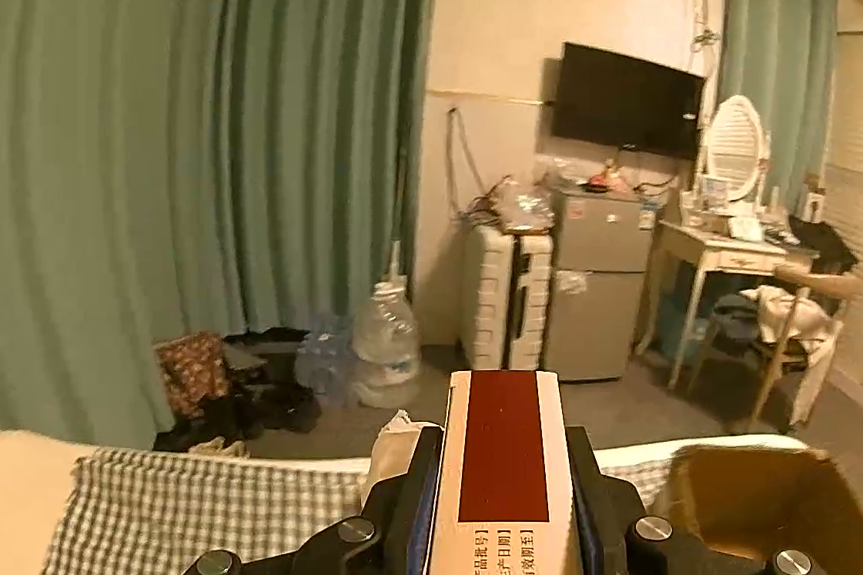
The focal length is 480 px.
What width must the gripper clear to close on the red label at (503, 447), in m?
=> I'd put it at 0.018 metres.
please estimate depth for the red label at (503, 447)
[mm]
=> Looks like 105 millimetres.
